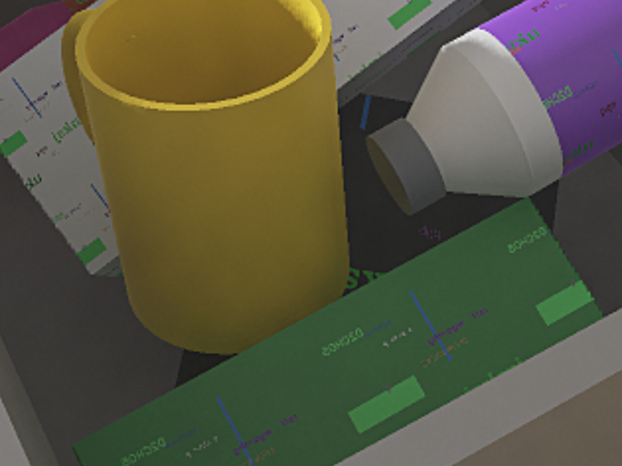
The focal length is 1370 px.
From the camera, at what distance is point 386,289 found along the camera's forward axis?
45.2cm

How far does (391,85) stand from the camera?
2.147 ft

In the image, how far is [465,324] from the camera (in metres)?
0.448

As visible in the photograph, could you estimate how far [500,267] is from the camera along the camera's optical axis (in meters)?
0.453

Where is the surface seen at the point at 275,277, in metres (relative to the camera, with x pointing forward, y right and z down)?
(0.446, -0.011, 0.014)

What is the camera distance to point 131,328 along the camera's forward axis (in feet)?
1.933

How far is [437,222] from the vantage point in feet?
1.762

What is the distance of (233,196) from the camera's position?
419 mm

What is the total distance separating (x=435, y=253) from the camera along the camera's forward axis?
45.6cm

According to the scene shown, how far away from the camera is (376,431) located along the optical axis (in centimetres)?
43.8
